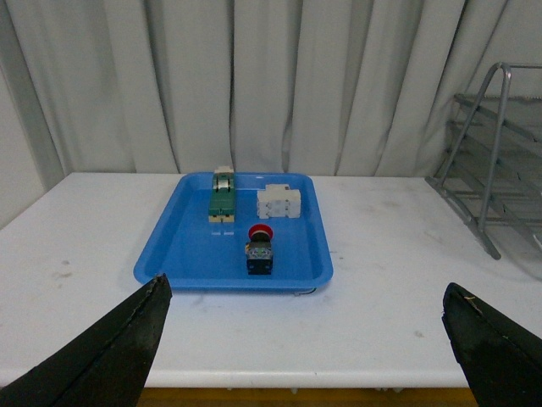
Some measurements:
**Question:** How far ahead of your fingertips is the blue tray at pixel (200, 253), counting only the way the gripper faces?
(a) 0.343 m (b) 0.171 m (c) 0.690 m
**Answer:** (a)

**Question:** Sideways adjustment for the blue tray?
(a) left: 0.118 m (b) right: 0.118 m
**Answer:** (a)

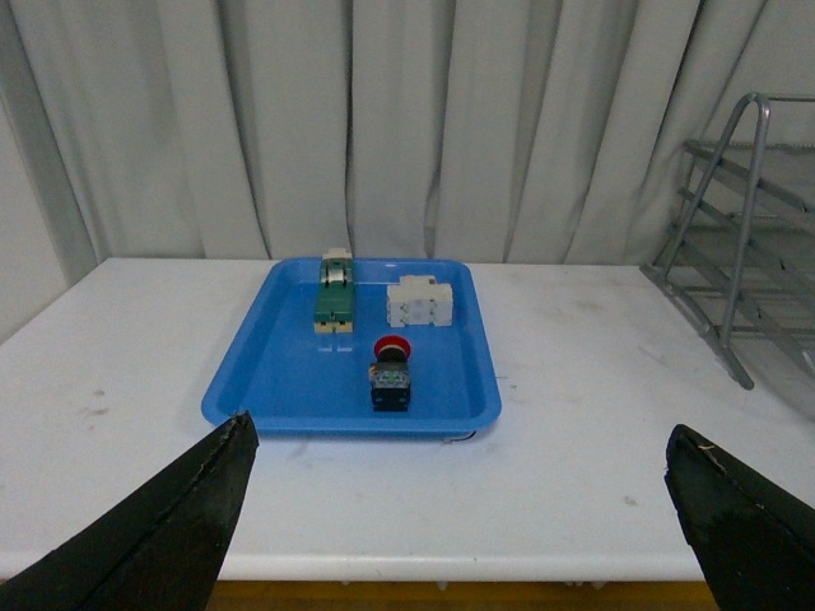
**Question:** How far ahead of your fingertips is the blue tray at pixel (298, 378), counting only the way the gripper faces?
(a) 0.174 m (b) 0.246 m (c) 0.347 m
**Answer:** (c)

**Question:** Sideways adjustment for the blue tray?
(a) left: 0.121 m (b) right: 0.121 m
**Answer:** (a)

